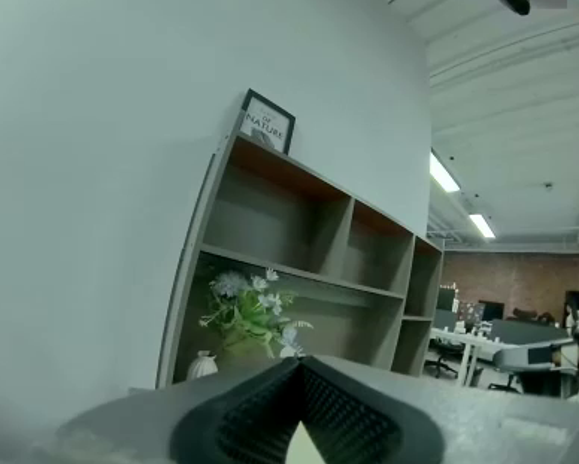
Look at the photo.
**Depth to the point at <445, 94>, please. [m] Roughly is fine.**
1.61 m

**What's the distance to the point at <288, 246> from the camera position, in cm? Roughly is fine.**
58 cm

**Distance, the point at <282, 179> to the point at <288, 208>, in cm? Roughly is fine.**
8 cm

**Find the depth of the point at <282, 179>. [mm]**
538 mm

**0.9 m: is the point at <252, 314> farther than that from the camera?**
No

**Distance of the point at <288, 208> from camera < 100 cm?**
Yes

